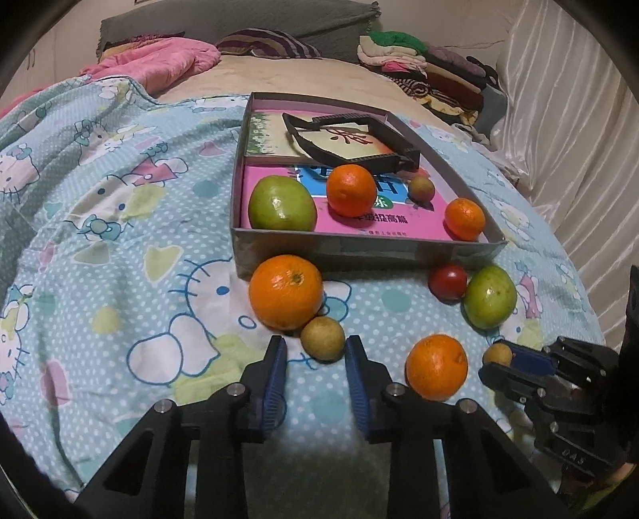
Operator: Find the distance between the grey box seen at column 359, row 250 and the camera. (in millimeters)
If it isn't there, say "missing".
Robot: 142 millimetres.
Operator: Is there a small brown fruit in this image?
Robot: Yes.
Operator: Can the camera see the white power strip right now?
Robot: No.
Operator: what depth is the green fruit seen at column 281, row 204 at
(in millimeters)
If it isn't there, say "missing".
Robot: 129 millimetres.
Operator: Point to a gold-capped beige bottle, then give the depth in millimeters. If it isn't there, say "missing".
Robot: missing
Operator: quick q: the red tomato farther from cam than the point at column 368, row 403? If it isn't there, say "missing".
Robot: Yes.
